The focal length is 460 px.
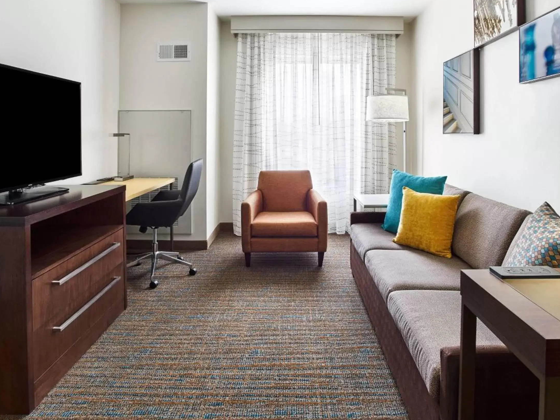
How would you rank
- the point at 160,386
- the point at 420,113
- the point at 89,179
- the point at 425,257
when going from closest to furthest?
the point at 160,386, the point at 425,257, the point at 89,179, the point at 420,113

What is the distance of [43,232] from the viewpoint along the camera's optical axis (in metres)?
2.77

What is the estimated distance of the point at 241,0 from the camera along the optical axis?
4.57 metres

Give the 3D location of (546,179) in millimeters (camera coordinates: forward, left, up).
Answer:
(2553, -1524, 174)

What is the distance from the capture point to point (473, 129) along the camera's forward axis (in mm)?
3516

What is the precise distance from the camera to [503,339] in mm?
1084

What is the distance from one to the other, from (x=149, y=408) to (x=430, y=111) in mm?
3983

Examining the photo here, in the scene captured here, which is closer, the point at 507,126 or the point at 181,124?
the point at 507,126

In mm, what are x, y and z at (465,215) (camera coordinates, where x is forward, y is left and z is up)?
(2790, -1149, -36)

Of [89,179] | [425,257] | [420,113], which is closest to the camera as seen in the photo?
[425,257]

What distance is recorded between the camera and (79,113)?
2974 millimetres

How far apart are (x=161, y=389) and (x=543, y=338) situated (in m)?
1.72

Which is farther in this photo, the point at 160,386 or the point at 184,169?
the point at 184,169

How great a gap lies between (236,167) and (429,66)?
2.43 metres

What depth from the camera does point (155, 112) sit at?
15.5 feet

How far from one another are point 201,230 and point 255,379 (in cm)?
280

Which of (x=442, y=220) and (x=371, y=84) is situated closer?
(x=442, y=220)

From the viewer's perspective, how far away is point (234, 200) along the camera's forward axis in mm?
5484

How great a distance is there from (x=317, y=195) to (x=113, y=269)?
207 centimetres

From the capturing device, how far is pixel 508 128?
3010mm

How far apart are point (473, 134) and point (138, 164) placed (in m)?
3.22

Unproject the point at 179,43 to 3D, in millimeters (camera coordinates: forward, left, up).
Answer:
(4688, 1018, 1696)

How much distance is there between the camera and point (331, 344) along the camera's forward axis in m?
2.58
